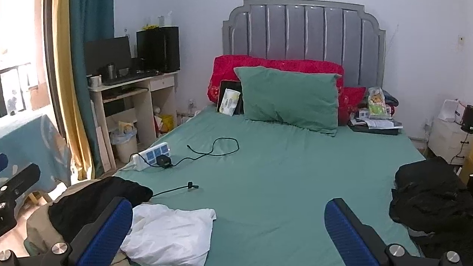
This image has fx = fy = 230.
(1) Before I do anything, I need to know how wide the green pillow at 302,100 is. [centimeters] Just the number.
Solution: 32.3
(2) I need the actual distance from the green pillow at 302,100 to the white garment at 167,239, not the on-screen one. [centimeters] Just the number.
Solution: 109.7
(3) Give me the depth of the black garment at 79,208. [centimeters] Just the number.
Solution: 55.6
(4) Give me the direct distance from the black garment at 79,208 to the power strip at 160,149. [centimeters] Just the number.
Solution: 50.2
